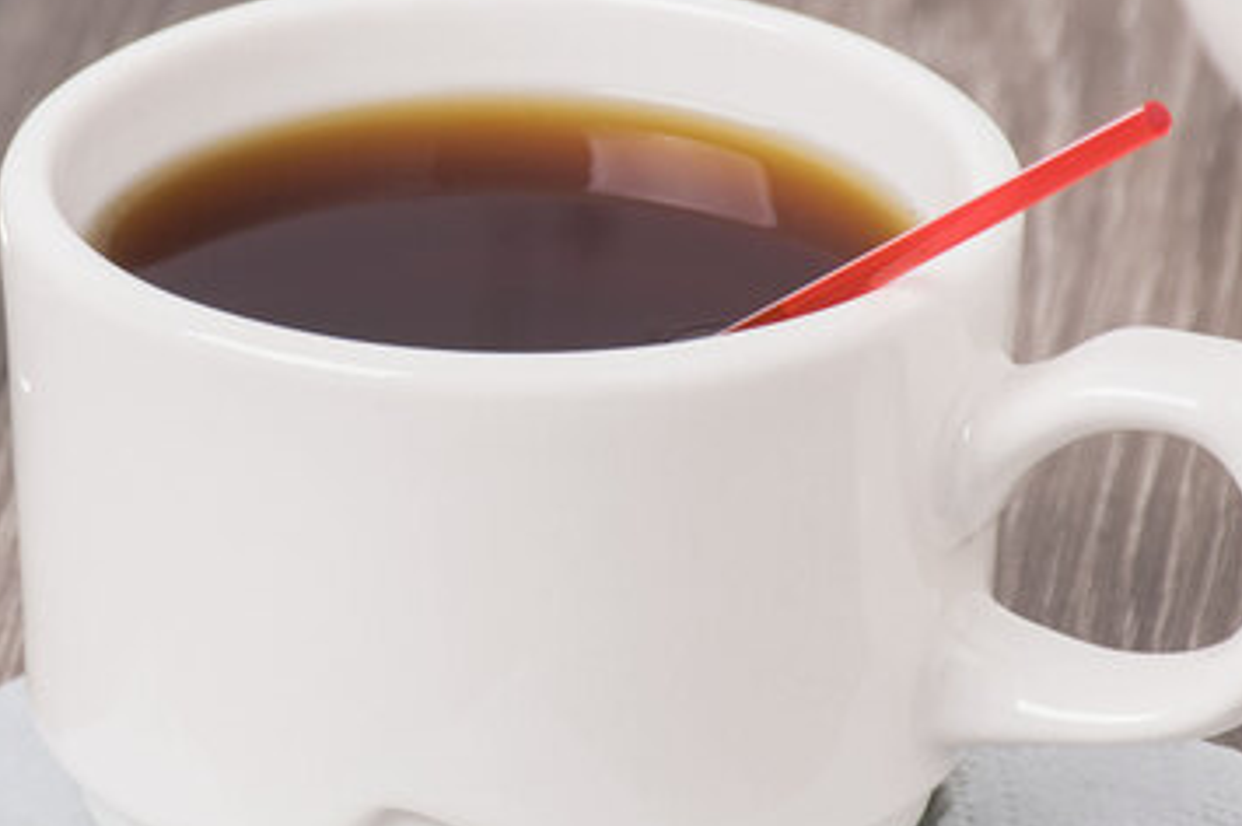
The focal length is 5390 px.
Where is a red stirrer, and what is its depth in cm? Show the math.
Pixel: (970, 218)
Edge pixels: (725, 334), (1166, 113)
Apparent size = sqrt((1166 - 725)^2 + (334 - 113)^2) = 493 px
True size ≈ 4.0 cm
Distance from the camera = focal length * true size / apparent size = 5390 * 4.0 / 493 = 43.7 cm
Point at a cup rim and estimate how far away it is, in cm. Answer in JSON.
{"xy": [607, 365], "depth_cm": 41.7}
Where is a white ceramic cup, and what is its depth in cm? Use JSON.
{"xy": [568, 512], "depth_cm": 41.9}
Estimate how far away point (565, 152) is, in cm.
47.3
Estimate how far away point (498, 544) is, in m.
0.420
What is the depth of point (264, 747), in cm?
43.1
